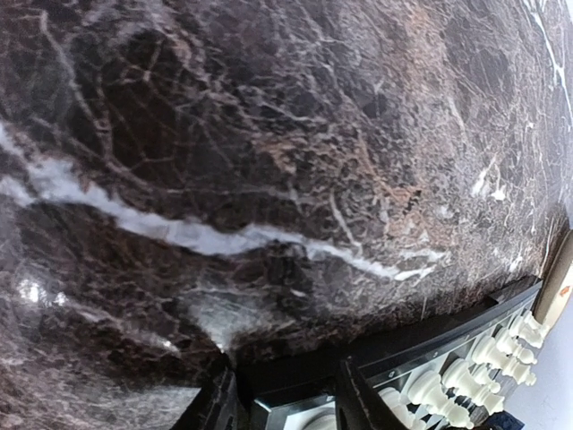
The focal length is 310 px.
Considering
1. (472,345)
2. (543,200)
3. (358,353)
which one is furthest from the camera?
(543,200)

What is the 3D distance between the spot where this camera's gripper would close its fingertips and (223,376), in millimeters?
23

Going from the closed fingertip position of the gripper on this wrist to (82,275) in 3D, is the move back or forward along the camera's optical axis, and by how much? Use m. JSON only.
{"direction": "back", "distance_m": 0.027}

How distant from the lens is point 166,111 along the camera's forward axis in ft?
0.209

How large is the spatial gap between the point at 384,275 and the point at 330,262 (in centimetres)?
2.9

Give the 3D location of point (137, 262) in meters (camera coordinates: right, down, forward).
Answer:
(-0.035, 0.012, 0.071)

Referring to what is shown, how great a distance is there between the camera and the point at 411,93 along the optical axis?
9.1 cm

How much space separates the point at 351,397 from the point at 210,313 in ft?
0.151

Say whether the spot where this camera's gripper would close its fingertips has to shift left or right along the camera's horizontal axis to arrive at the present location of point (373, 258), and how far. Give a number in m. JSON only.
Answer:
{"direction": "right", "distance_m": 0.032}

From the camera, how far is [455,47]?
95 mm

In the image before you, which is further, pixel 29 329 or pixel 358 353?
pixel 358 353

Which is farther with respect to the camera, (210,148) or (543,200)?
(543,200)

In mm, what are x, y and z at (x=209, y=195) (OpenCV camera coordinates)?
(-17, -5, 74)

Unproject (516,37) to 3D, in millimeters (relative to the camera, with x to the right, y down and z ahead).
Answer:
(130, -98, 113)

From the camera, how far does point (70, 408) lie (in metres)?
0.072

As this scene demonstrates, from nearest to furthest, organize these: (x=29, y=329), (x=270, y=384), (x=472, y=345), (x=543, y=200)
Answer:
(x=29, y=329), (x=270, y=384), (x=472, y=345), (x=543, y=200)

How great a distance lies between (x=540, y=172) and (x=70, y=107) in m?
0.263

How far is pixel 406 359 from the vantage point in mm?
112

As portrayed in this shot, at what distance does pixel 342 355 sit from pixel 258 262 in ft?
0.181

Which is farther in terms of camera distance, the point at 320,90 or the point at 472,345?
the point at 472,345

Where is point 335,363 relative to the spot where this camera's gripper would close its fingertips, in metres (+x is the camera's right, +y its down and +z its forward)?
(0.018, 0.000, 0.010)

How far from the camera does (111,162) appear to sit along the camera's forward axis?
6.2 cm

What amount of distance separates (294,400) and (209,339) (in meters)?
0.033

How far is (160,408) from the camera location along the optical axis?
0.287 feet

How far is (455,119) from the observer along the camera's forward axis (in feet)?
0.344

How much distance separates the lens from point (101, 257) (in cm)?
6.6
